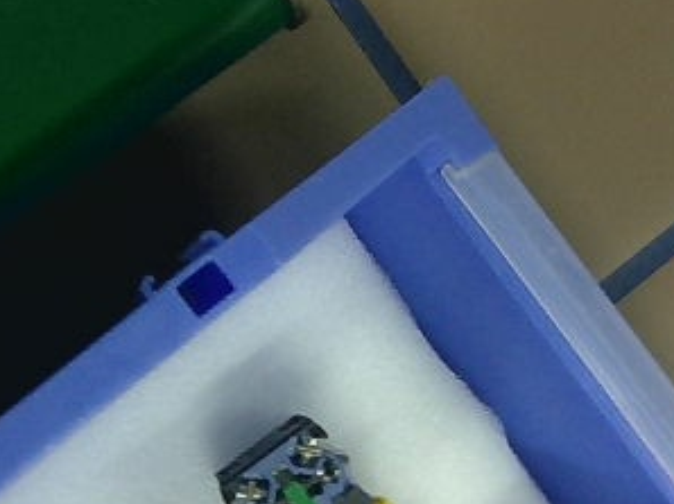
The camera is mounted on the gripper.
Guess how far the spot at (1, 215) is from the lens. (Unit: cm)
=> 28.1
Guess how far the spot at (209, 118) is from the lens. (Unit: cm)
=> 35.9
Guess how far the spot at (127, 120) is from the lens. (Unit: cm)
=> 28.8
